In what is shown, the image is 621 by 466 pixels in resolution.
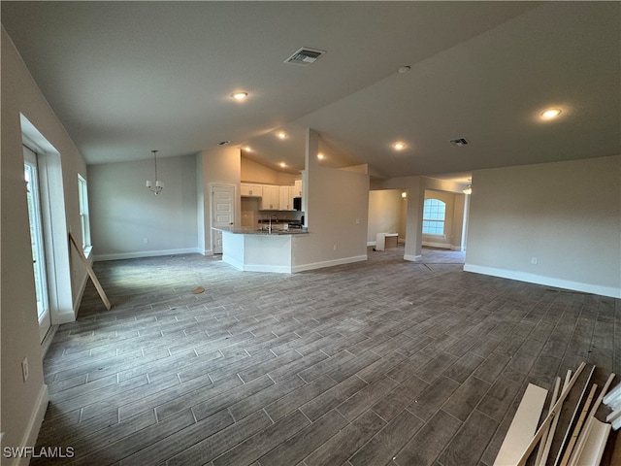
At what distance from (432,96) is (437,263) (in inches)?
188

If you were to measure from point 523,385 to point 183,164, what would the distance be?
27.7 ft

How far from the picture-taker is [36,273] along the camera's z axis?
2.87 meters

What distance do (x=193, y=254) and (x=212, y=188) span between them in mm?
2044

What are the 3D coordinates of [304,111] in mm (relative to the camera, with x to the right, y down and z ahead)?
(-110, -2121, 4445)

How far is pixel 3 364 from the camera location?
130 cm

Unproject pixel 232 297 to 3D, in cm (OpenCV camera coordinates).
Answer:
(-125, 103, 409)

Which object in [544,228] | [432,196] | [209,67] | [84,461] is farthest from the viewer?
[432,196]

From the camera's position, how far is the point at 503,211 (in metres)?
5.71

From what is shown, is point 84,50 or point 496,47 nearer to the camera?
point 84,50

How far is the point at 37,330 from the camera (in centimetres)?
186

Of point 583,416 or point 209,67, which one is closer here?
point 583,416

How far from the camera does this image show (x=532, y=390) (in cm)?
208

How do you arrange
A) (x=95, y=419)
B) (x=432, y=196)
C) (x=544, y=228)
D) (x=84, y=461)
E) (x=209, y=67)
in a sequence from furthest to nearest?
(x=432, y=196) → (x=544, y=228) → (x=209, y=67) → (x=95, y=419) → (x=84, y=461)

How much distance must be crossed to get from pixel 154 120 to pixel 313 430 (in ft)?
13.6

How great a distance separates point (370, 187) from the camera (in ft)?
25.5

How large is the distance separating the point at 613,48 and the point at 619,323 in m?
3.36

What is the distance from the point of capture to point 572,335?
3.07 meters

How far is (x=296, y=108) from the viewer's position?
4160mm

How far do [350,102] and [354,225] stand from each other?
336cm

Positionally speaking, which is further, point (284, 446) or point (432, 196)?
point (432, 196)

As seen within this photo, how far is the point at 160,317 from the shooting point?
10.9 ft

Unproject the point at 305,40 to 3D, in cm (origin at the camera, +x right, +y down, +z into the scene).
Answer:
(-4, -160, 212)
